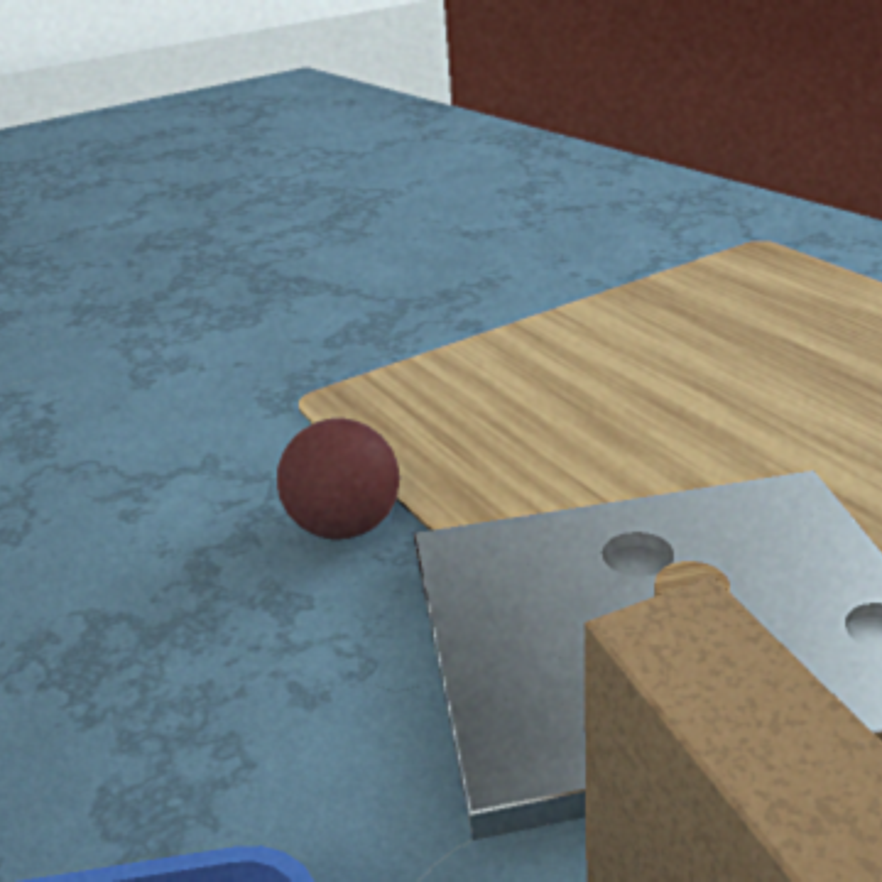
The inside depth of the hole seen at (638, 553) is 0.2 inches.
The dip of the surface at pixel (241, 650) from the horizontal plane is 0 deg.
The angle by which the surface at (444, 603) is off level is 1 deg.
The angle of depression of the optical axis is 32 deg.
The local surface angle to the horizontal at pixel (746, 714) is 0 deg.
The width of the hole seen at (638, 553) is 0.9 inches.
